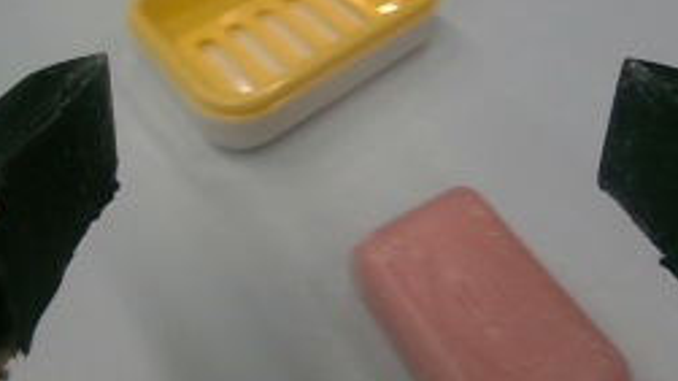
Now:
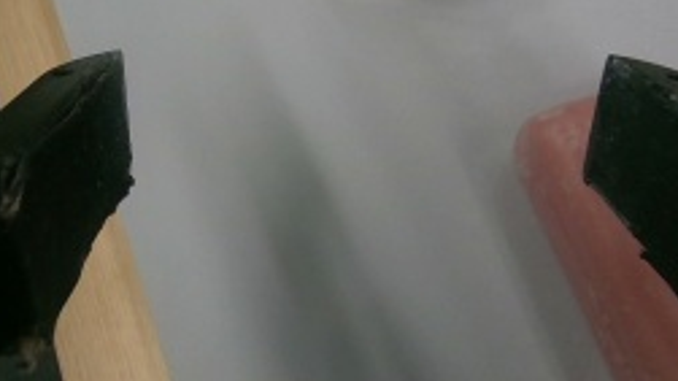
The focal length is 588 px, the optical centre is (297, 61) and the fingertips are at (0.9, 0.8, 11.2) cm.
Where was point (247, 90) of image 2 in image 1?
[127, 265]
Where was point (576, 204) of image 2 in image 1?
[396, 306]
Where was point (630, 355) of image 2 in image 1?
out of view
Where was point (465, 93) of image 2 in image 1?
[307, 237]
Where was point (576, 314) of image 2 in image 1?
out of view
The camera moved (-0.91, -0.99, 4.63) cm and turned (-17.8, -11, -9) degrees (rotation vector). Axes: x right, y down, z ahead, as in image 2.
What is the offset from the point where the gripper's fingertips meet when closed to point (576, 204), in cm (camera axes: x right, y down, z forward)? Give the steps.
Same point in image 1: (396, 306)
Lens distortion: small
Without the rotation = (396, 306) rotated by (17.8, 11, 9) degrees = (480, 137)
Shift in x = 480 - 576 = -96 px
Pixels from centre = 480 - 297 = 183 px
Depth = (focal length * move right - pixels from centre * move ahead) / shift = (588 * (-0.91) - 183 * 4.63) / (-96) = (-535.08 - 847.29) / (-96) = -1382.37 / (-96) = 14.4 cm
Right of the camera = (x - centre x) * depth / focal length = (576 - 297) * 14.4 / 588 = 6.8 cm
Down from the camera = (y - centre y) * depth / focal length = (204 - 61) * 14.4 / 588 = 3.5 cm
From the fingertips = (right, down, depth) - fingertips = (6.8, 3.5, 14.4) - (0.9, 0.8, 11.2) = (5.9, 2.7, 3.2) cm
Between the fingers? no
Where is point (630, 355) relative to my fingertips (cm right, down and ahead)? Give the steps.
Same point in image 1: out of view, so can't triangulate
Depth by eye ~ 12.9 cm
Right of the camera = (x - centre x) * depth / focal length = (630 - 297) * 12.9 / 588 = 7.3 cm
Down from the camera = (y - centre y) * depth / focal length = (355 - 61) * 12.9 / 588 = 6.5 cm
From the fingertips = (right, down, depth) - fingertips = (7.3, 6.5, 12.9) - (0.9, 0.8, 11.2) = (6.4, 5.7, 1.7) cm
Between the fingers? no
